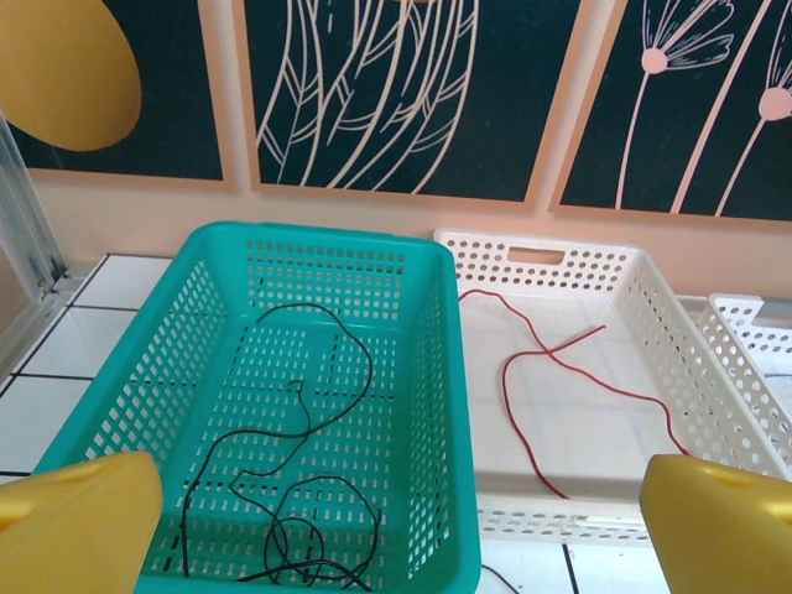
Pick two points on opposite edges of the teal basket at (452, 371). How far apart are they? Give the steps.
True size ≈ 26.4 cm
Edge pixels: (74, 408), (467, 408)
Apparent size = 467 - 74 = 393 px
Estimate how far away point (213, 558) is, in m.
0.352
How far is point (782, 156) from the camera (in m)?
0.545
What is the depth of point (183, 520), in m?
0.370
